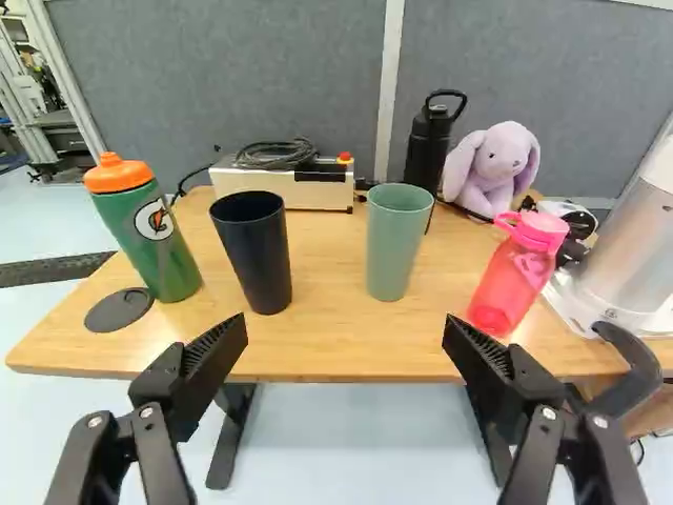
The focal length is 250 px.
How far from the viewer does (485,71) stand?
25.16 inches

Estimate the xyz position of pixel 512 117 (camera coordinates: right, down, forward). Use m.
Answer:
(0.479, -0.417, 0.704)

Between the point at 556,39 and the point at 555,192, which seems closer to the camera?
the point at 556,39

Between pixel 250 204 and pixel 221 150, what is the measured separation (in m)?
0.556

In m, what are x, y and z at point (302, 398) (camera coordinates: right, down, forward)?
(-0.159, 0.499, 0.915)

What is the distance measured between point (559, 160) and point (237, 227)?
0.980m

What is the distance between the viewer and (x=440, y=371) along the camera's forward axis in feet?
1.054

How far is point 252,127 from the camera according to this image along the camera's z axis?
730mm

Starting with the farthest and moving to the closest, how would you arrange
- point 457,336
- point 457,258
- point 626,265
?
1. point 457,258
2. point 626,265
3. point 457,336

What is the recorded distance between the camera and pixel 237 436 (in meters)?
0.809

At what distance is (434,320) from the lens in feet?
1.264

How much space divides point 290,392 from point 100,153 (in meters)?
0.997

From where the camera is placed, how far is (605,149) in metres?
0.746

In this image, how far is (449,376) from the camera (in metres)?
0.319

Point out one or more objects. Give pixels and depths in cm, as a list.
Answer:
- black tumbler [255, 253]: 31.1 cm
- translucent pink bottle [511, 283]: 30.6 cm
- light wooden table [337, 345]: 34.9 cm

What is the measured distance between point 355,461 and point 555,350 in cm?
70.4

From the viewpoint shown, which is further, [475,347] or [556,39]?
[556,39]

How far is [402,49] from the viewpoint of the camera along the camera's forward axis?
620 mm
